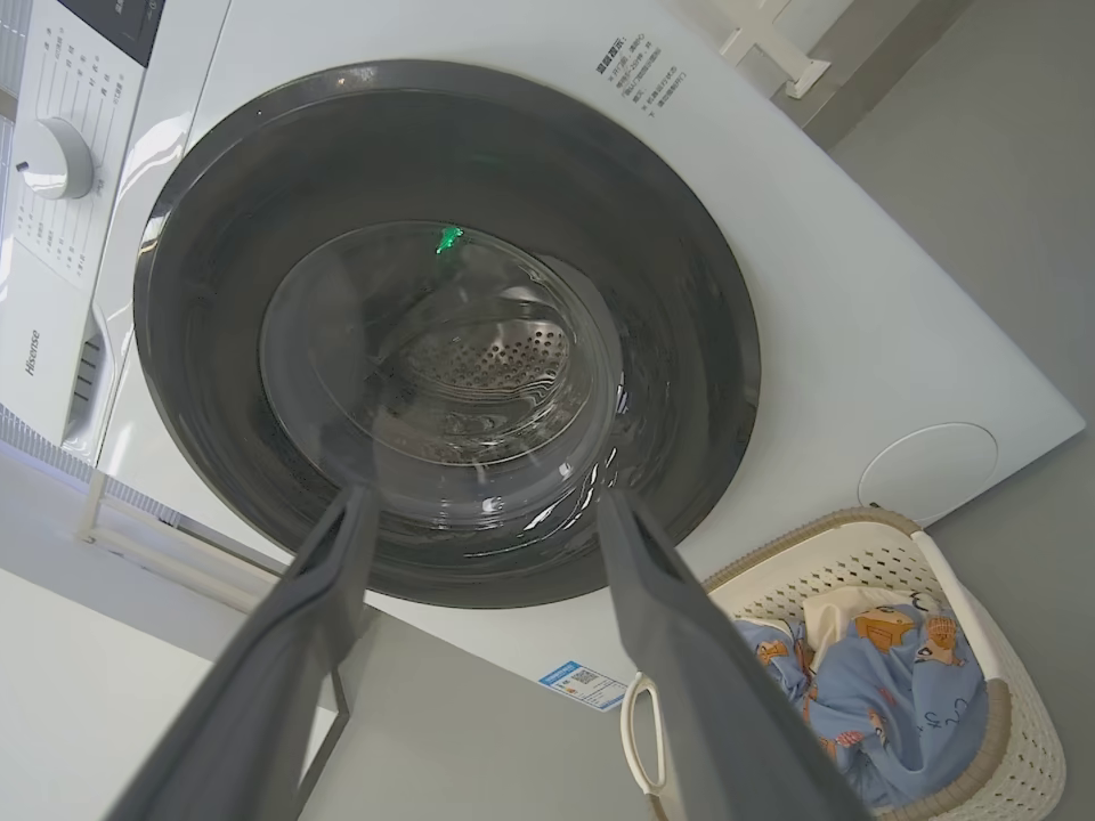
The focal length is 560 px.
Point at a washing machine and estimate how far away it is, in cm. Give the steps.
Position in the image: (439, 254)
Opposite edges: (24, 73), (959, 505)
Size in pixels = √((959 − 24)² + (505 − 73)²) = 1030 px
True size ≈ 79.0 cm
Distance = focal length × true size ÷ size in pixels = 560 × 79.0 ÷ 1030 = 43.0 cm
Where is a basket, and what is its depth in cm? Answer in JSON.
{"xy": [860, 549], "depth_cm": 45.1}
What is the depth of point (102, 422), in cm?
51.2
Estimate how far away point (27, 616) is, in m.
1.258
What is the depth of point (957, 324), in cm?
37.9
